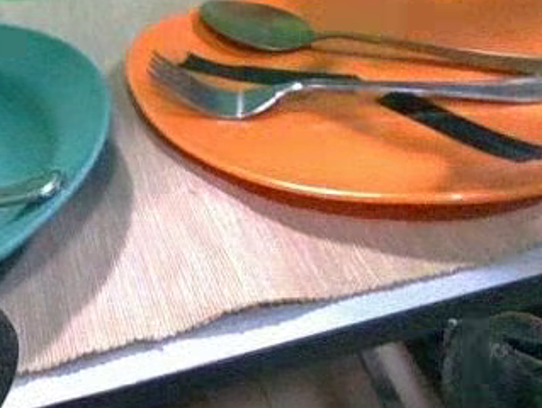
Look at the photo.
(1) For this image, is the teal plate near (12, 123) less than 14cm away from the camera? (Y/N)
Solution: N
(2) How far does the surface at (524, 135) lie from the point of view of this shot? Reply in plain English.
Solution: Somewhere near 29.4cm.
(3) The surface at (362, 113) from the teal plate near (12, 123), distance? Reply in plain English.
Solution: It's about 15.2cm.
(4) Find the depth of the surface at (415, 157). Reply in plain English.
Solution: About 28.5cm.
